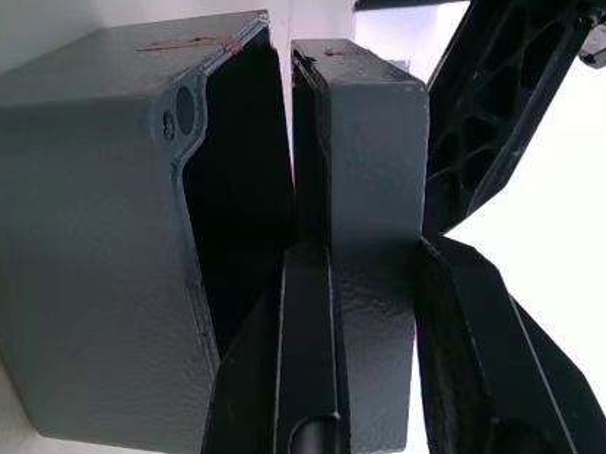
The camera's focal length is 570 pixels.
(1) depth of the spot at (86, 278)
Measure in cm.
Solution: 8.9
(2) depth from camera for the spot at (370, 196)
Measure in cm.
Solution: 8.7
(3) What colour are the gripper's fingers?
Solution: Black
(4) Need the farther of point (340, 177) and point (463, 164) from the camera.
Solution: point (463, 164)
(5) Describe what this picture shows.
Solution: A close-up of black gripper fingers at a narrow grey block-shaped piece beside a larger grey box-shaped object, against a pale background.
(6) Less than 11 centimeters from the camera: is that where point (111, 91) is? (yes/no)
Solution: yes
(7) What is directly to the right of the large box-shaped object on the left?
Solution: A narrower grey block-shaped piece is next to it, on its right.
